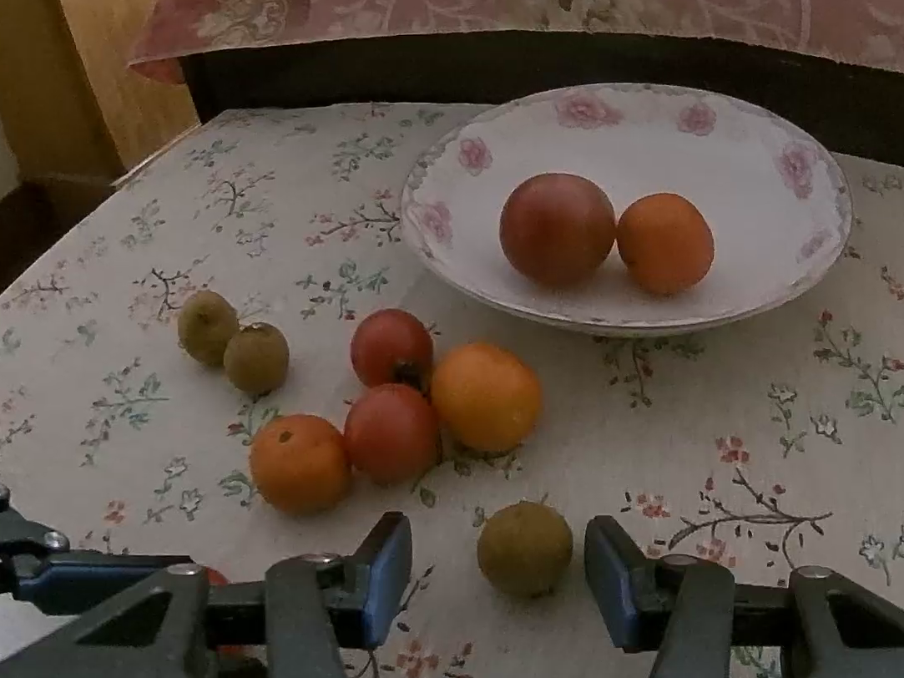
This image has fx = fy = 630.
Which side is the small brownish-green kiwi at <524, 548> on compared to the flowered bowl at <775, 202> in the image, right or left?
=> left
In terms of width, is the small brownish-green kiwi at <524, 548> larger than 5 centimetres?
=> no
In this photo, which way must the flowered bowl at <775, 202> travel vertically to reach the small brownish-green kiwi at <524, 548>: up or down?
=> down
